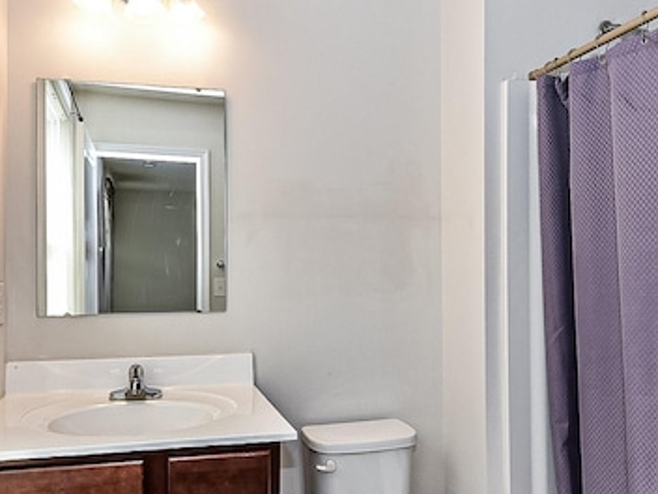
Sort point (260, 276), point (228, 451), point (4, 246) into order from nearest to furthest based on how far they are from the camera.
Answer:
point (228, 451), point (4, 246), point (260, 276)

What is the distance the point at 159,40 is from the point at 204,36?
6.1 inches

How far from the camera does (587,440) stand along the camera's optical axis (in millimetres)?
1720

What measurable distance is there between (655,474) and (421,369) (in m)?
0.80

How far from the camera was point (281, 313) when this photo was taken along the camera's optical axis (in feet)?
6.51

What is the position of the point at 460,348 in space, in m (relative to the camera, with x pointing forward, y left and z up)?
(2.06, -0.45, -0.36)

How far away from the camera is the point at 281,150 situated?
201 cm

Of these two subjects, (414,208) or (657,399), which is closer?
(657,399)

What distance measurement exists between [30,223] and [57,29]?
0.63 metres

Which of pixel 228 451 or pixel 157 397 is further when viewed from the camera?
pixel 157 397

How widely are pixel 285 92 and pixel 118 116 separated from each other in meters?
0.58

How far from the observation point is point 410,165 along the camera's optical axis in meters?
2.17

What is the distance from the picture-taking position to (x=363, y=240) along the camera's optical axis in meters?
2.09

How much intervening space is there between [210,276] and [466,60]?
1.15 meters

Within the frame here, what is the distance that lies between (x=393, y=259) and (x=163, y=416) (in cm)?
99

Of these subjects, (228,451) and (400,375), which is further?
(400,375)

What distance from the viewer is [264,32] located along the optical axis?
2000mm

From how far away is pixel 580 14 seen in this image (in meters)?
2.08

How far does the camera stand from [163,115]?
6.11 feet

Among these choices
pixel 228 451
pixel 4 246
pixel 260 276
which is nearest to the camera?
pixel 228 451

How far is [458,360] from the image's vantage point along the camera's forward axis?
6.79ft

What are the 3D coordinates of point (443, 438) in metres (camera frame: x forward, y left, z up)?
(2.15, -0.41, -0.71)

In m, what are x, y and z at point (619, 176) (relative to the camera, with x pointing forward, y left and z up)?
(1.61, -0.75, 0.18)
